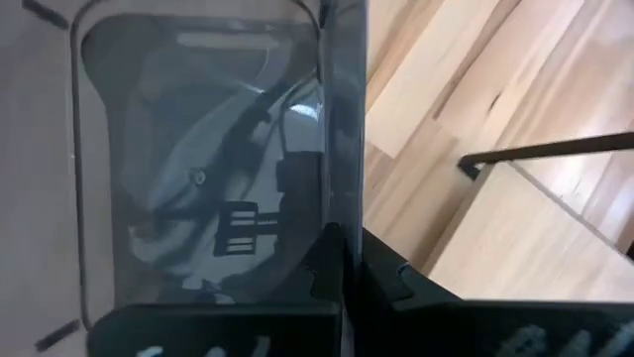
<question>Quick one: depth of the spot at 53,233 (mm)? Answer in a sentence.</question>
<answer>The image puts the spot at 53,233 at a depth of 223 millimetres.</answer>
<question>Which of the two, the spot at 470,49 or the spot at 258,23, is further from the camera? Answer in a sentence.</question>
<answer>Of the spot at 470,49 and the spot at 258,23, the camera is farther from the spot at 470,49.</answer>
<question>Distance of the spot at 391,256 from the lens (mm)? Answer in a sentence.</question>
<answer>By my estimate, the spot at 391,256 is 79 millimetres from the camera.</answer>
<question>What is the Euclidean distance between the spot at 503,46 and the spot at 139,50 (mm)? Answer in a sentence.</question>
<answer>The straight-line distance between the spot at 503,46 and the spot at 139,50 is 305 millimetres.</answer>
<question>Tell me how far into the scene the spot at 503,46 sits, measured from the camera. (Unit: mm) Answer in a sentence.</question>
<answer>The z-distance from the camera to the spot at 503,46 is 293 millimetres.</answer>
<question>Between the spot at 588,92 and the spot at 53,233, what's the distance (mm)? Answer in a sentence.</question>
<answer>The straight-line distance between the spot at 588,92 and the spot at 53,233 is 473 millimetres.</answer>
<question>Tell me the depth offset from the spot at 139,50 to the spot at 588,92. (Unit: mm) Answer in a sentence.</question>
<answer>Behind the spot at 139,50, at a greater camera distance, sits the spot at 588,92, by 87 millimetres.</answer>
